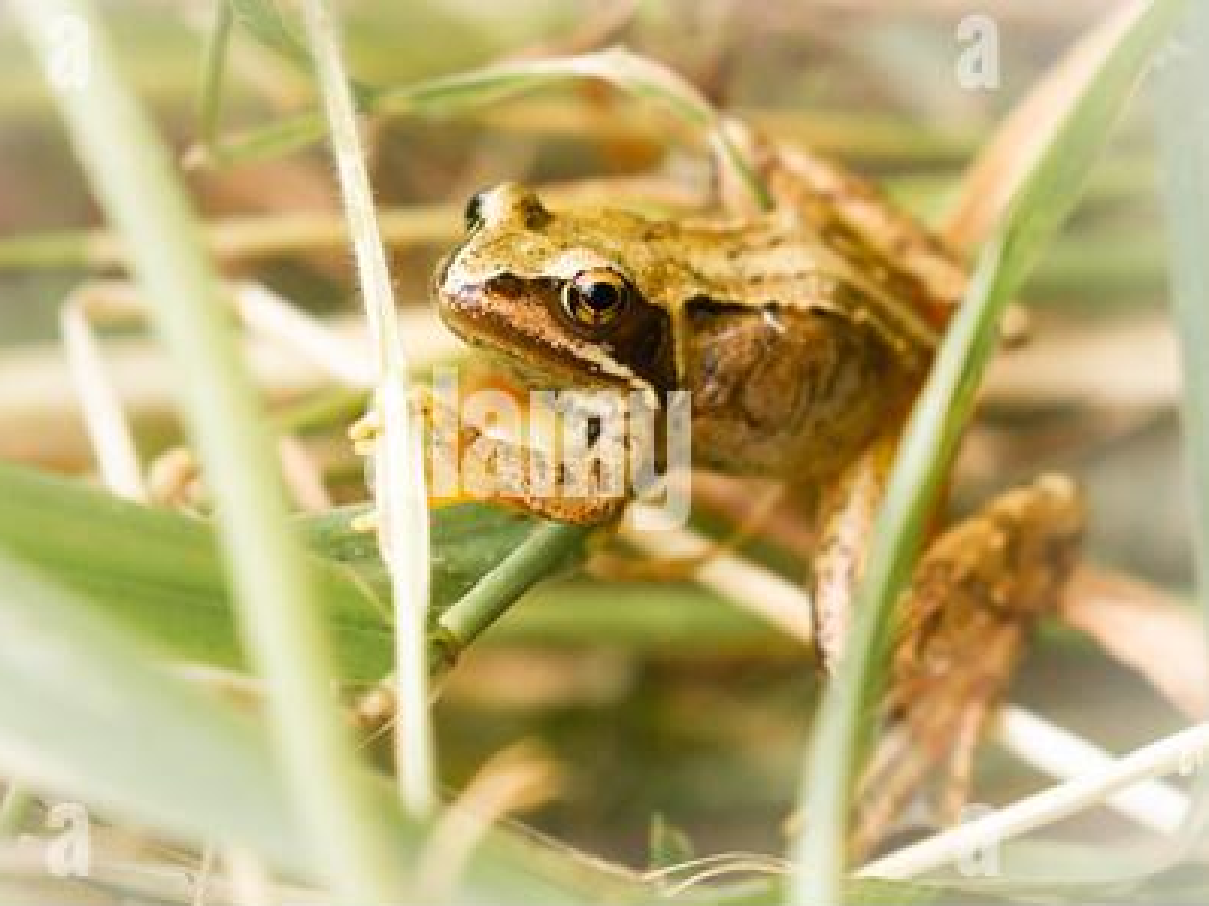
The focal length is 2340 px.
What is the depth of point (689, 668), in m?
0.19
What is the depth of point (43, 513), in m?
0.12
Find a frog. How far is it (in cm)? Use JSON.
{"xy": [786, 410], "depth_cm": 15.8}
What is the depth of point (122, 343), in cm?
17.8
